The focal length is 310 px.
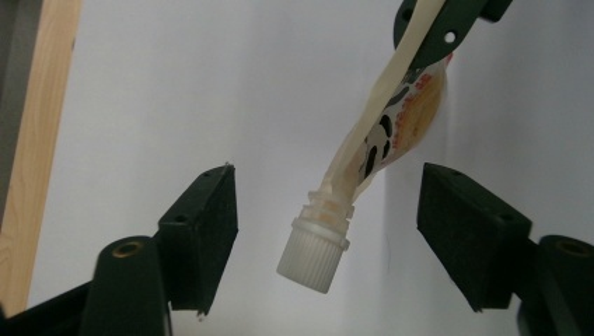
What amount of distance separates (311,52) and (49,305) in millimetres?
250

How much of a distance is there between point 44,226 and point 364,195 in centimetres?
34.5

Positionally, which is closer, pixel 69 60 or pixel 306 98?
pixel 306 98

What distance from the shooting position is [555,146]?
216 mm

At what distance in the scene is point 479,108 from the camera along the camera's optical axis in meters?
0.229

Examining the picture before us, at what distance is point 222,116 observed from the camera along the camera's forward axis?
28.4 cm

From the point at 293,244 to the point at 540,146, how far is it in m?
0.218

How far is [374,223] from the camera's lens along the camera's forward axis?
243mm

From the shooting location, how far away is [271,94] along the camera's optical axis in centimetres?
27.3

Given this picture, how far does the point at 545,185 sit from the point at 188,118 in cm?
30.0

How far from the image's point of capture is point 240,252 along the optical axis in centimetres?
27.0

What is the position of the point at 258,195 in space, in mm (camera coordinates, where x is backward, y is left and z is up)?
(-269, 34, -24)

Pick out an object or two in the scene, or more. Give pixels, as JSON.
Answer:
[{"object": "twisted pouch", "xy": [391, 126]}]

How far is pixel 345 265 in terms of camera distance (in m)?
0.246

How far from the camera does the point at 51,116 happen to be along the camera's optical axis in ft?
1.183

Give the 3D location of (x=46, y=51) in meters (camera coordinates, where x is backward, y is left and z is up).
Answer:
(-0.368, 0.306, 0.143)

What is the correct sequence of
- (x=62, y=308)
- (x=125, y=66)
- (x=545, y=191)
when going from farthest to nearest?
(x=125, y=66) > (x=545, y=191) > (x=62, y=308)

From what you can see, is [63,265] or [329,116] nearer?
[329,116]
